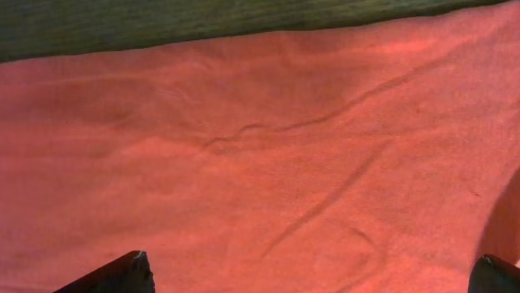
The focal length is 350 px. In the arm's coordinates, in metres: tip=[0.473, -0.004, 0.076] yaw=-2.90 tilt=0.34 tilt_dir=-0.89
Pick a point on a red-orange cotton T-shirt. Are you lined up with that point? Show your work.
Red-orange cotton T-shirt: pixel (315, 162)
Where the gripper would land: (336, 192)
Error right in the image ≈ -0.011 m
Error up in the image ≈ 0.015 m
Image right, in the arm's axes = (cos(yaw), sin(yaw)) = (cos(-2.90), sin(-2.90)) = (-0.971, -0.239)
Image up, in the arm's axes = (-sin(yaw), cos(yaw)) = (0.239, -0.971)
Move = error right × image right + error up × image up = -0.011 × (-0.971, -0.239) + 0.015 × (0.239, -0.971) = (0.014, -0.012) m
Goal = tip + move = (0.473, -0.004) + (0.014, -0.012) = (0.487, -0.016) m
Distance to move = √(0.014² + (-0.012)²) = 0.018 m
Lined up (within 0.02 m)? 0.018 < 0.02, so yes
